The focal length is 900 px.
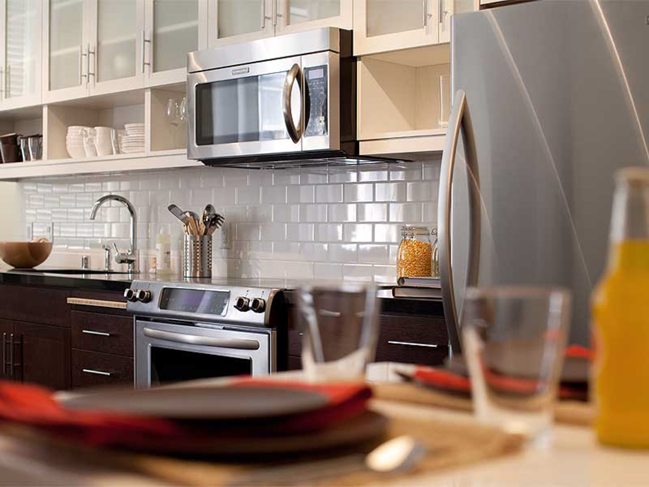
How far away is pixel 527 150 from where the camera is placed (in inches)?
96.8

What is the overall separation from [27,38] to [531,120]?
338cm

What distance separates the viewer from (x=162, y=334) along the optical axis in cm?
348

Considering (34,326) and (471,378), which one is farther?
(34,326)

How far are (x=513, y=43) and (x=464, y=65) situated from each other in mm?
159

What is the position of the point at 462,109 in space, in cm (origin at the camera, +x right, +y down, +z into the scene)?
(39, -38, 253)

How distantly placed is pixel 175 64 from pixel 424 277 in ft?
5.15

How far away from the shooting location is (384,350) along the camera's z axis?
9.45 feet

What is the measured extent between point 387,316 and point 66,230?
2908 mm

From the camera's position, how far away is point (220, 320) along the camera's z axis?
329 cm

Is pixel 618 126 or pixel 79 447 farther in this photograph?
pixel 618 126

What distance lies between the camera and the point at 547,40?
2.42 meters

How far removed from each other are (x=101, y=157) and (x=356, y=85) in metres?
1.57

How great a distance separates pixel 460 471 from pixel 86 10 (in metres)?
4.27

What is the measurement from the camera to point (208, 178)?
4.38 meters

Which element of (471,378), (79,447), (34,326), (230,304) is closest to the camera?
(79,447)

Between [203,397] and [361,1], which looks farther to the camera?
[361,1]

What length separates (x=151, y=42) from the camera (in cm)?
414

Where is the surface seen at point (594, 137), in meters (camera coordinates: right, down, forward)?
(0.70, -0.28, 2.34)

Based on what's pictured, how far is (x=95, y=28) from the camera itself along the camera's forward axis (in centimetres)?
447

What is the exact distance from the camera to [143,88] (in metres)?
4.16

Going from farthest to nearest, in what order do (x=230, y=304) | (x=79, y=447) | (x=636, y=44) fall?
(x=230, y=304), (x=636, y=44), (x=79, y=447)

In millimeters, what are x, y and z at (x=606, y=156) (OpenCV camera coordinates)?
(725, -224, 2322)
